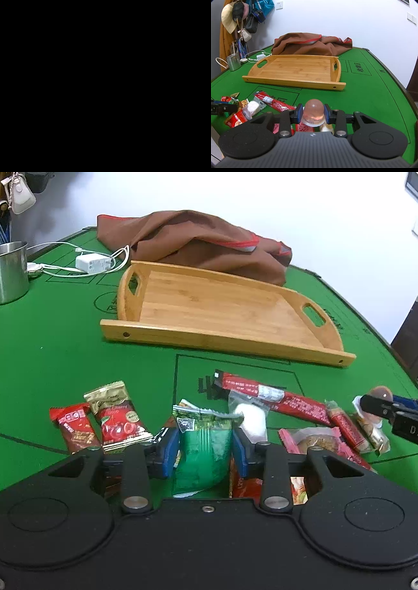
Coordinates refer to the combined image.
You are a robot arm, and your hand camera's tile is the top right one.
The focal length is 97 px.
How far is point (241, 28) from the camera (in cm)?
58.5
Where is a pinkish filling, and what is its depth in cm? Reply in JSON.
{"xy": [313, 111], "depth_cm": 13.2}
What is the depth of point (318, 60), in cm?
46.4
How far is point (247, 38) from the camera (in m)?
0.679
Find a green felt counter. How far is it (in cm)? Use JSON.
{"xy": [366, 96], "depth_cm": 25.7}
